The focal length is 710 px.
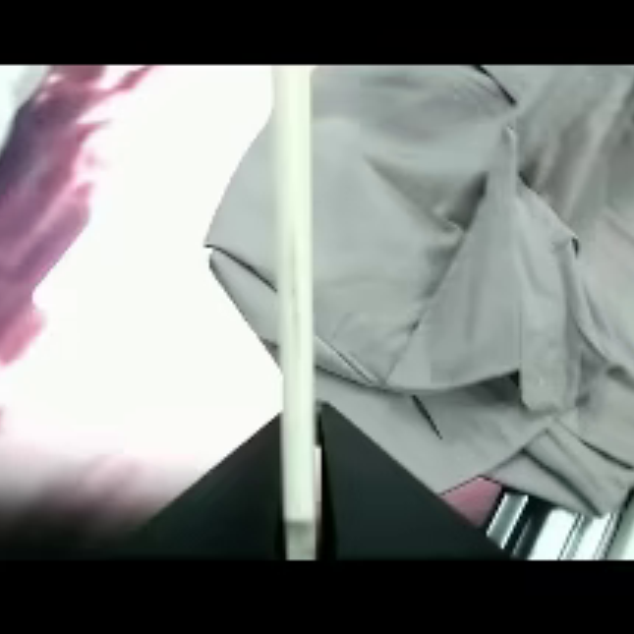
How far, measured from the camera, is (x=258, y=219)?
0.42 metres

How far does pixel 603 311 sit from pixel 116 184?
0.30 m

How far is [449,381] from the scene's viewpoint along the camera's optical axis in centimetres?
39.6

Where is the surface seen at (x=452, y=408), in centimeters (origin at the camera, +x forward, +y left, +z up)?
(40.6, -7.7, -5.2)

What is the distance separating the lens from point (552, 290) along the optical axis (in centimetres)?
41.2

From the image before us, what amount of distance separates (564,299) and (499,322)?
51 mm

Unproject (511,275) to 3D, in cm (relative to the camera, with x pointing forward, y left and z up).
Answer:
(39.6, -10.8, 2.3)

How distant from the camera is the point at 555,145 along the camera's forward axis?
0.45 metres

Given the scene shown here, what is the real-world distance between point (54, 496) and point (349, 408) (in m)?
0.17

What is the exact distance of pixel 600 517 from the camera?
0.40 m

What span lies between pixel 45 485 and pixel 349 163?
0.820ft

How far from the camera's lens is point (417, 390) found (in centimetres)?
39.8

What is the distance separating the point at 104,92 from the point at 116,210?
0.271 feet

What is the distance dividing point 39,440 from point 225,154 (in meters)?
0.20

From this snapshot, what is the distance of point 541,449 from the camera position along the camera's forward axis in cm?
40.3

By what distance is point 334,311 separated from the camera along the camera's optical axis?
402 mm

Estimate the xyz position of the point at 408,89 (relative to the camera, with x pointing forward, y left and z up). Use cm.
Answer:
(45.0, -5.8, 14.3)

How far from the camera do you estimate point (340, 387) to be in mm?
403
